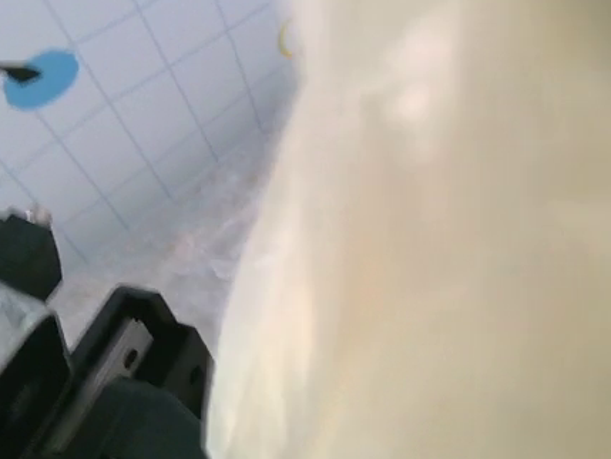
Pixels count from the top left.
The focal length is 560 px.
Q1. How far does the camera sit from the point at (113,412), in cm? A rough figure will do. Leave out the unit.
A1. 14

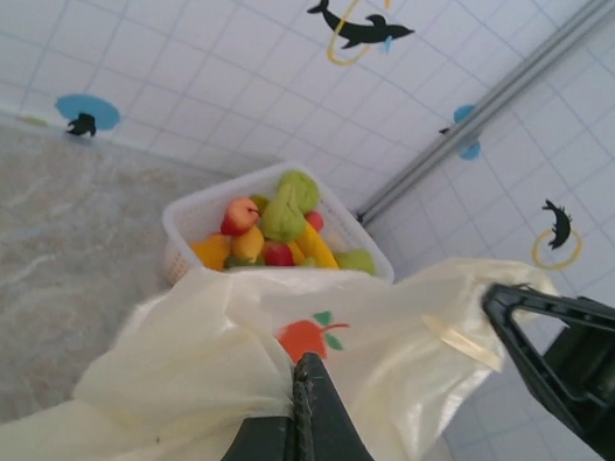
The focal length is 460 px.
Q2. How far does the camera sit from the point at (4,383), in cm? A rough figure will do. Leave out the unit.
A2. 42

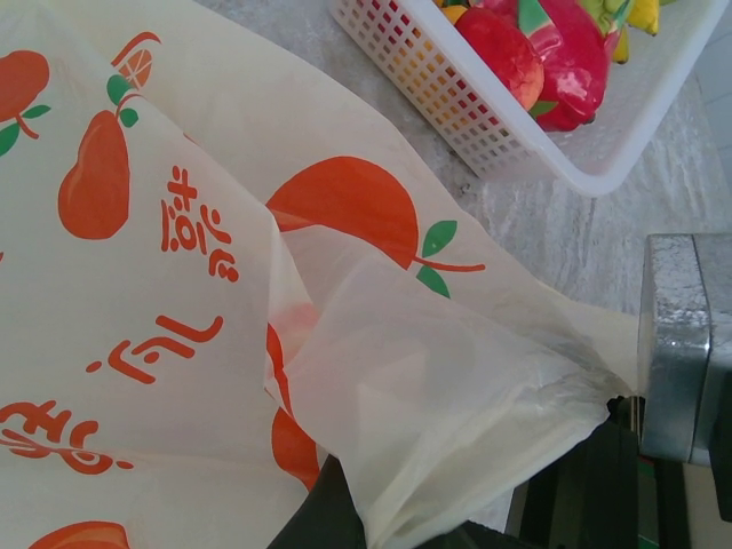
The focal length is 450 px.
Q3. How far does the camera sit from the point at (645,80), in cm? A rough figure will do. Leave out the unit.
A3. 35

